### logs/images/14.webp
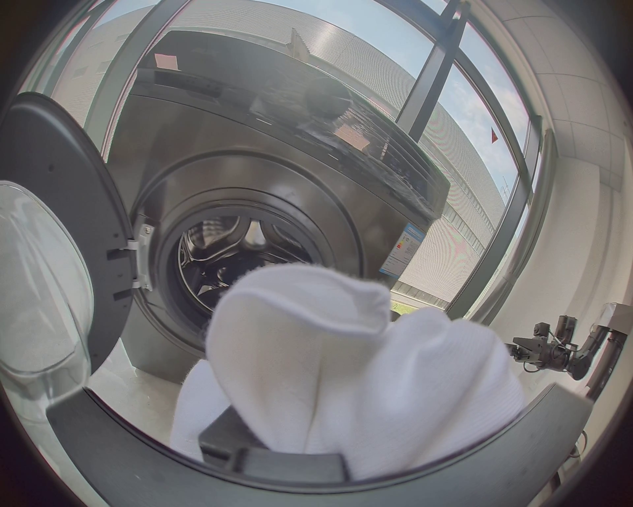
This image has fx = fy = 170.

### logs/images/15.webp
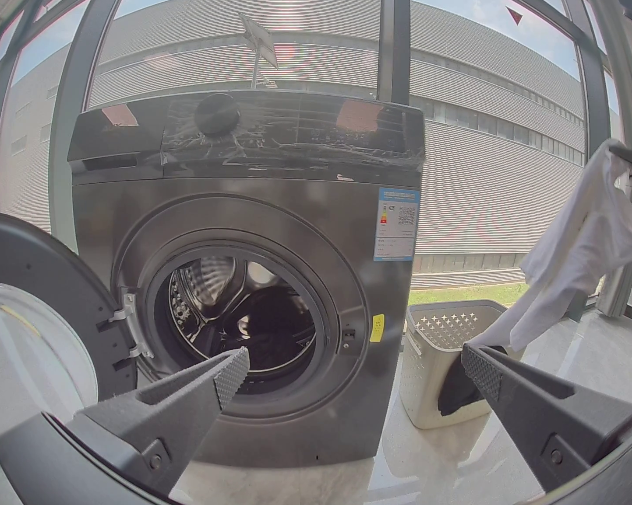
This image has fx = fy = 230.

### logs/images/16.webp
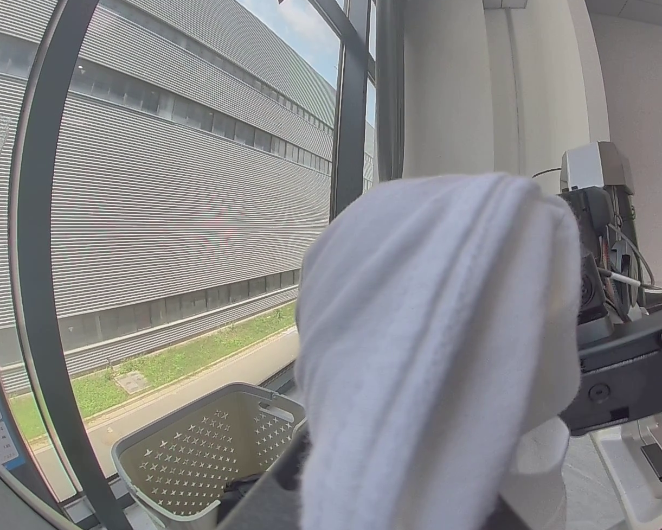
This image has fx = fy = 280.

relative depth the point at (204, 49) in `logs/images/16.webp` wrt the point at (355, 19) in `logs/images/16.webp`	-0.612 m
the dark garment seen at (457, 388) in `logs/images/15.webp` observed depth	0.461 m
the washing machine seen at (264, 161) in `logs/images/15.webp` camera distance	0.284 m
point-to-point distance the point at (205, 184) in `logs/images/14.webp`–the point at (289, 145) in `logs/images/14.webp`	0.127 m
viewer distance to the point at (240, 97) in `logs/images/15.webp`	0.264 m
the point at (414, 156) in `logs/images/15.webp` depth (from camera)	0.294 m
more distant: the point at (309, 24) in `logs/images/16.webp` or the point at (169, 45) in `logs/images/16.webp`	the point at (309, 24) in `logs/images/16.webp`
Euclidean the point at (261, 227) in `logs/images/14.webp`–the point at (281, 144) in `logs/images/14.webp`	0.124 m
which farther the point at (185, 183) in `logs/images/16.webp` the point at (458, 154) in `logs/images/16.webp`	the point at (458, 154) in `logs/images/16.webp`
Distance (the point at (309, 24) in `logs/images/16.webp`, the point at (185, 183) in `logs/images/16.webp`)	0.947 m
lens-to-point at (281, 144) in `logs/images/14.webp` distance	0.201 m
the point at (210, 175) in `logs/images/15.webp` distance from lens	0.286 m
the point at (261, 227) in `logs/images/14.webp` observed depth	0.257 m
